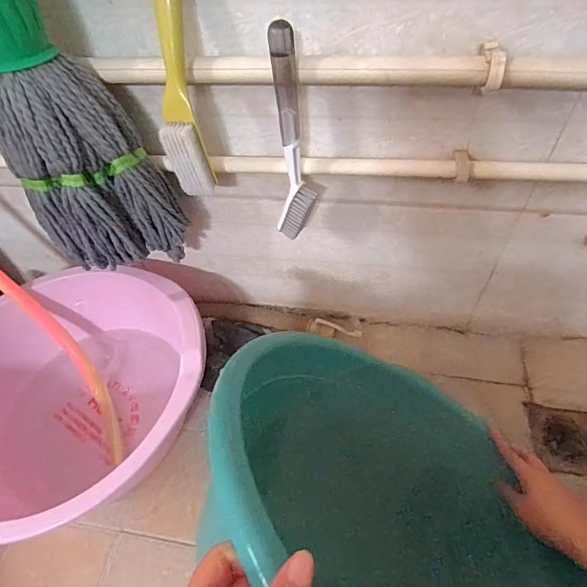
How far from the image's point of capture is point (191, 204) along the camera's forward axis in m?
0.587

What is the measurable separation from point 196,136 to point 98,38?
156 mm

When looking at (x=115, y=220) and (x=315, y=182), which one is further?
(x=315, y=182)

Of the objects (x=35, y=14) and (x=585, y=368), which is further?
(x=585, y=368)

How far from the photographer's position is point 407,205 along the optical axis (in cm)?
52.8

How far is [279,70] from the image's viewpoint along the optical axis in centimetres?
36.7

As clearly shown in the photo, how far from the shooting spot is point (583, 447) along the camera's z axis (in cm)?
60.3

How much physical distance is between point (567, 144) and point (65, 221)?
0.587m

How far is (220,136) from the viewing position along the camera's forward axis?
1.603 ft

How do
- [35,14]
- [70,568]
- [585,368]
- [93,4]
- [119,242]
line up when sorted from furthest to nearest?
[585,368] > [70,568] > [119,242] > [93,4] > [35,14]

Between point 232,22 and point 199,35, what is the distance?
4.0 cm

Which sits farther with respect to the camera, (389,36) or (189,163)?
(189,163)

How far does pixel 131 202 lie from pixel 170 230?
0.059 meters

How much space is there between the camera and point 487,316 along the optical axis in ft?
2.258

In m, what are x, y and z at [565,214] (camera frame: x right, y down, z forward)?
(0.354, -0.103, 0.497)

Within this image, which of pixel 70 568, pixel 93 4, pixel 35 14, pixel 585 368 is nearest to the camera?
pixel 35 14

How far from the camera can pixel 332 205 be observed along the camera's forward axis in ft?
1.798

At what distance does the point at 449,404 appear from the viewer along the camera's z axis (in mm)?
545

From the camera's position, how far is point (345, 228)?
58.2 cm

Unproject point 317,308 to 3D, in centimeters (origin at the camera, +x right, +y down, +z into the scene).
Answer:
(4.7, 2.6, 74.6)

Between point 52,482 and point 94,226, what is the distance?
47.1 centimetres

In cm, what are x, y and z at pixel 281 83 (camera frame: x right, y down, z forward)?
(-1.2, -20.7, 37.6)

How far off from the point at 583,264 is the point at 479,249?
0.149m
